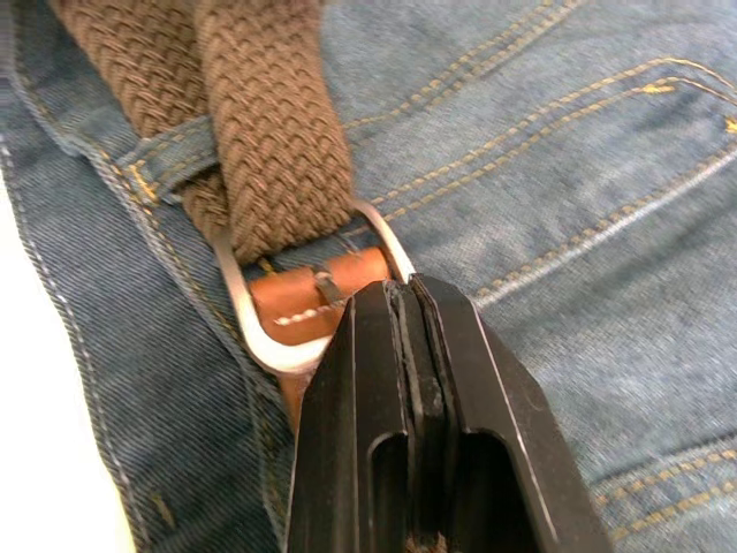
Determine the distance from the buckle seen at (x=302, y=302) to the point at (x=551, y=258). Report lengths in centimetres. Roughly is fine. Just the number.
7
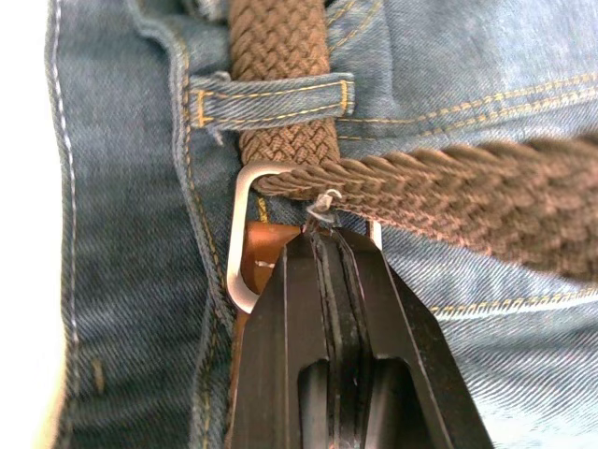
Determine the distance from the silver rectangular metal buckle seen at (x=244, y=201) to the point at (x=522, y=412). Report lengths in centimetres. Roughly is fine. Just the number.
10
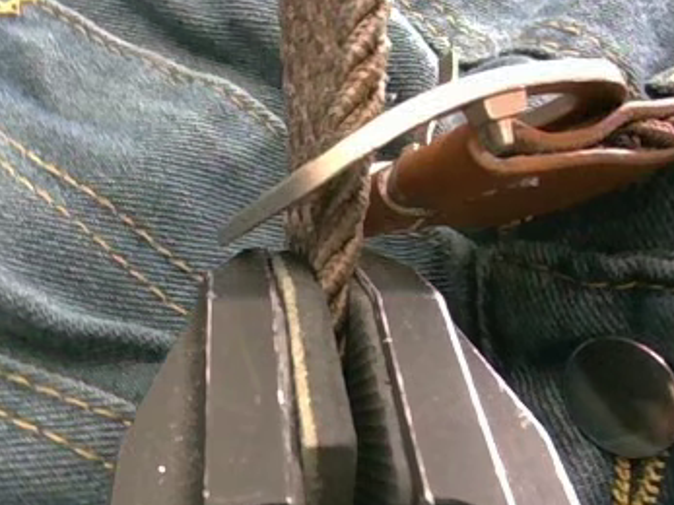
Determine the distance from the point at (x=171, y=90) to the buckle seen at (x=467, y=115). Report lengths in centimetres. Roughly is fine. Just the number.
8
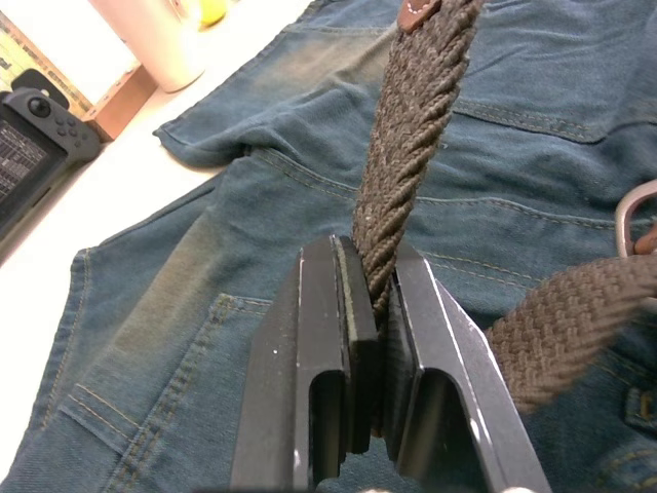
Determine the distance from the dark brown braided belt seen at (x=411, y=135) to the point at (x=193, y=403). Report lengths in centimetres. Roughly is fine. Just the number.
18
